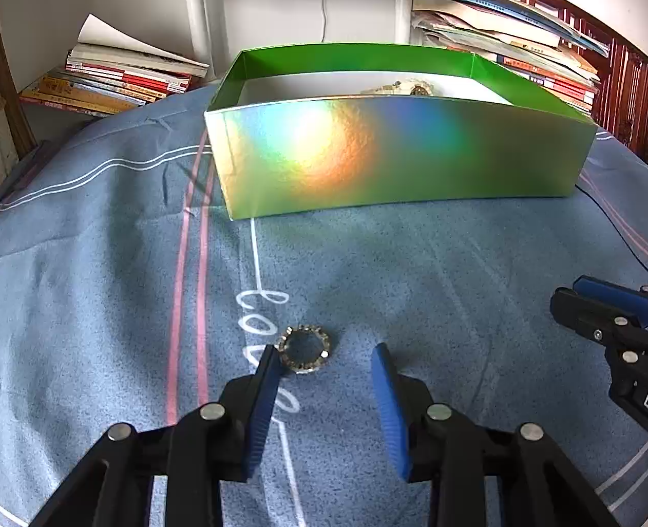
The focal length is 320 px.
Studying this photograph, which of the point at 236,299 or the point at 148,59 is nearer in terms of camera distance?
the point at 236,299

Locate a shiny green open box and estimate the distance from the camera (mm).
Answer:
(401, 163), 174 mm

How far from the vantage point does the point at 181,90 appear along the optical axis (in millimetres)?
386

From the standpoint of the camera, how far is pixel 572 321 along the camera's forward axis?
121 millimetres

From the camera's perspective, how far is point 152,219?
19.9 centimetres

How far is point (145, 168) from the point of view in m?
0.25

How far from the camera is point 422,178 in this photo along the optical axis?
0.606 ft

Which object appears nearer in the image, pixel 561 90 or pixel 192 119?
pixel 192 119

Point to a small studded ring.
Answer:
(306,355)

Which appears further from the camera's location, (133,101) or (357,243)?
(133,101)

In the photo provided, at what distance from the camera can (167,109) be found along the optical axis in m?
0.35

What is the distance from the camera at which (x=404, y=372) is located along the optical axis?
123mm

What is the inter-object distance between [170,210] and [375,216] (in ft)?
0.47

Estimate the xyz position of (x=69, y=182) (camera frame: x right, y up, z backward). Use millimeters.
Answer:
(-284, 93, -258)

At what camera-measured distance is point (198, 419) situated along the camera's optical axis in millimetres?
70

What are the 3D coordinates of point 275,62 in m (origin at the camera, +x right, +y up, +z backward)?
(-0.051, 0.214, -0.285)

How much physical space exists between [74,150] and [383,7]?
577 millimetres

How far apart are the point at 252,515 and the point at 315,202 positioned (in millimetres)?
166

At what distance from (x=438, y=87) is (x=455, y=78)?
0.091ft
